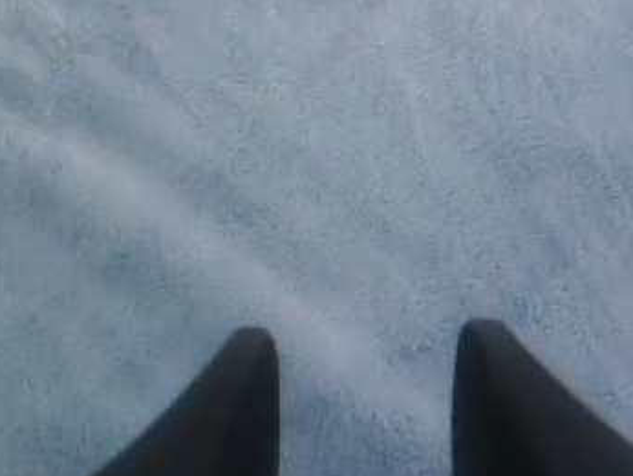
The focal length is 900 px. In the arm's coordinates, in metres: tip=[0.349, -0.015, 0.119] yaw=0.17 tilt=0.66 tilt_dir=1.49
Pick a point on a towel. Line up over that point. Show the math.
Towel: at (355, 99)
Going straight down, the gripper lands at: (276, 441)
Offset right in the picture: about 0.022 m
Offset up in the picture: about 0.102 m
Picture right, in the arm's axes = (cos(yaw), sin(yaw)) = (cos(0.17), sin(0.17)) = (0.986, 0.169)
Picture up, in the arm's axes = (-sin(yaw), cos(yaw)) = (-0.169, 0.986)
Move = offset right * picture right + offset up * picture up = 0.022 * (0.986, 0.169) + 0.102 * (-0.169, 0.986) = (0.004, 0.104) m
New position = tip + move = (0.349, -0.015) + (0.004, 0.104) = (0.353, 0.089) m
Length of the move = sqrt(0.004^2 + 0.104^2) = 0.104 m
Lined up before moving (within 0.02 m)? 0.104 >= 0.02, so no
